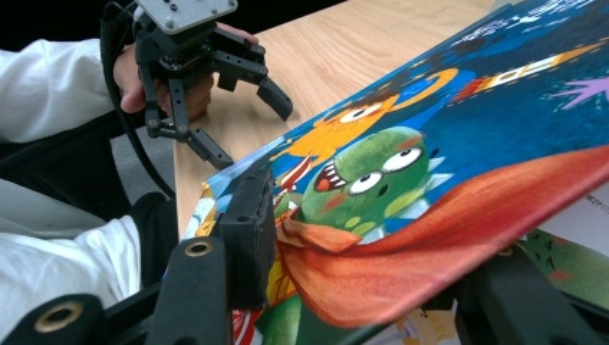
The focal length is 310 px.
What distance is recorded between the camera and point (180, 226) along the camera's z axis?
0.237 metres

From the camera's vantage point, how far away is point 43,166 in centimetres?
38.6

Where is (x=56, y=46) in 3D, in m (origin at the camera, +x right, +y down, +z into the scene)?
(-0.265, -0.134, 0.332)

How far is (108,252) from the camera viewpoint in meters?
0.318

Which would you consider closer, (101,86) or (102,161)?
(101,86)

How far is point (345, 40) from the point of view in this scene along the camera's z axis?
412mm

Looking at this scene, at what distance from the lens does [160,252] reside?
0.310 m

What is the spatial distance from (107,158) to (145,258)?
0.686ft

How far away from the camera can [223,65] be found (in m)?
0.277

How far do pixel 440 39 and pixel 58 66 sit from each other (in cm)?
42.2

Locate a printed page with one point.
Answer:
[575, 265]

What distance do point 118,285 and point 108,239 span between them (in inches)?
2.63

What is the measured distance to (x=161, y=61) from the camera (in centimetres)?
25.0

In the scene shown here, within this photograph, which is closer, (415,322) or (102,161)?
(415,322)

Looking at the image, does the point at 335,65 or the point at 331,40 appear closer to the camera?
the point at 335,65

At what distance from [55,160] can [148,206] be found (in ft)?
0.475

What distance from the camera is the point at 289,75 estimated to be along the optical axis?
0.377 m

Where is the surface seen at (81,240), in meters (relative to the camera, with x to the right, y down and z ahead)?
(-0.242, 0.075, 0.337)
